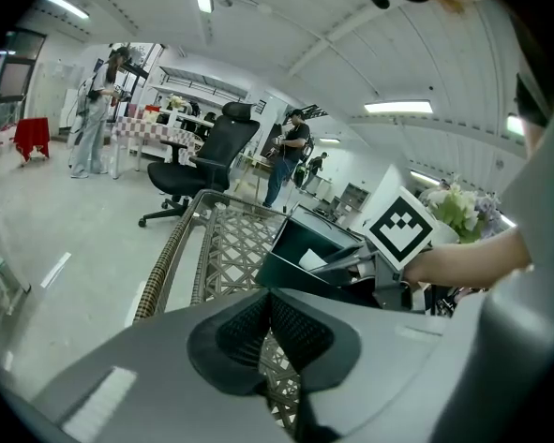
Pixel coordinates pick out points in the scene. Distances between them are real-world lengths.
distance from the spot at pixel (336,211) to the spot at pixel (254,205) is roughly four hundred thirty-one centimetres
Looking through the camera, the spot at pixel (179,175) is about eighty-two centimetres away.
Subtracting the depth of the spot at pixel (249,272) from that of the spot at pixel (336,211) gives four hundred seven centimetres.
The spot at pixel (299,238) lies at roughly thirty centimetres from the camera.
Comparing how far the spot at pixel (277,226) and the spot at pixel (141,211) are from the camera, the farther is the spot at pixel (141,211).
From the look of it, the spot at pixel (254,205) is forty-five centimetres from the camera.
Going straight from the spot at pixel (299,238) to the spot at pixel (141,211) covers one hundred fifty-two centimetres.
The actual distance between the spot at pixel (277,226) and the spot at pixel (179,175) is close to eighty-four centimetres.
